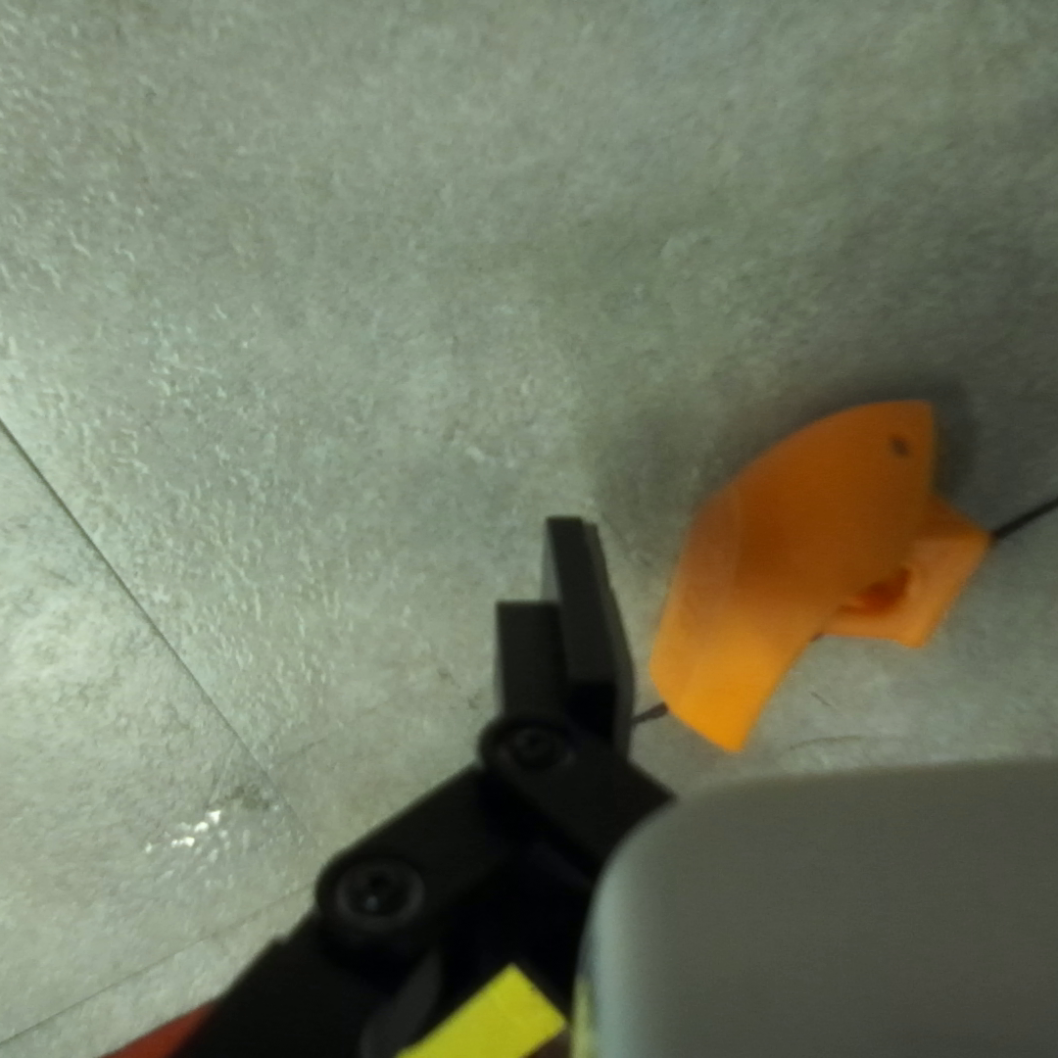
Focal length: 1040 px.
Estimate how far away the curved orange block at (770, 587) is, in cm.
16.1
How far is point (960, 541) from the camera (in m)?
0.158
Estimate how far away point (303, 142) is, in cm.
15.7
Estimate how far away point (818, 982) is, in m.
0.067
